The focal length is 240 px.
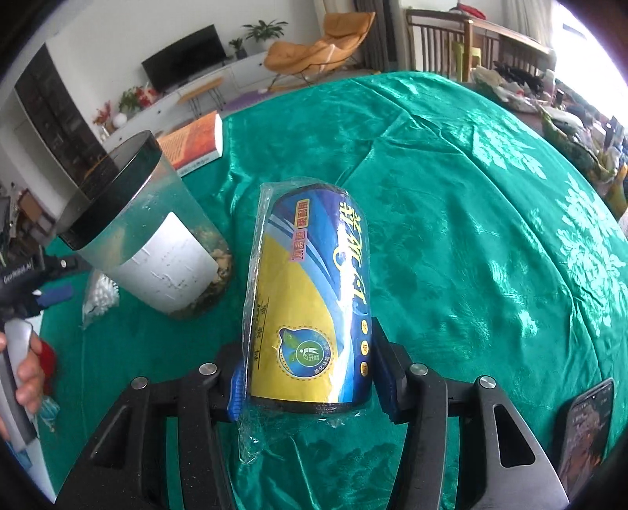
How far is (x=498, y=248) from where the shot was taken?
0.133m

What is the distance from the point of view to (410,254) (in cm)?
14.8

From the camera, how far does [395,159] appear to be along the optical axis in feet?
0.663

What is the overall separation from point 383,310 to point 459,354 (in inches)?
2.11

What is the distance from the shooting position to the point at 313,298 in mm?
89

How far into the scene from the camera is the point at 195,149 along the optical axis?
0.976 feet

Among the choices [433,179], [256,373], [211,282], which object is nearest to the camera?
[256,373]

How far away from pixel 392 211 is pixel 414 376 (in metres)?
0.129

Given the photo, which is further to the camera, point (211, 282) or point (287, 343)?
point (211, 282)

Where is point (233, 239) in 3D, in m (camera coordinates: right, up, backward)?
(-0.064, 0.017, -0.192)

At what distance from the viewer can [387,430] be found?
0.097m

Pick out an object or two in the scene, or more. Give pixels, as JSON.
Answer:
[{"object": "phone", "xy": [589, 431]}, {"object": "swab pack", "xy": [99, 294]}]

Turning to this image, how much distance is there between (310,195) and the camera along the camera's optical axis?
11.1cm

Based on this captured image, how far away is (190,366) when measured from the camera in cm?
14.0

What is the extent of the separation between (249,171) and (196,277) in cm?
15.4

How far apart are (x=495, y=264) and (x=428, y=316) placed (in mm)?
64

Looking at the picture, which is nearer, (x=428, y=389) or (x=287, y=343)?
(x=428, y=389)

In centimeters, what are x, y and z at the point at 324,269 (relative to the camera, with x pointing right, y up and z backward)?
(0.5, -0.4, -9.4)
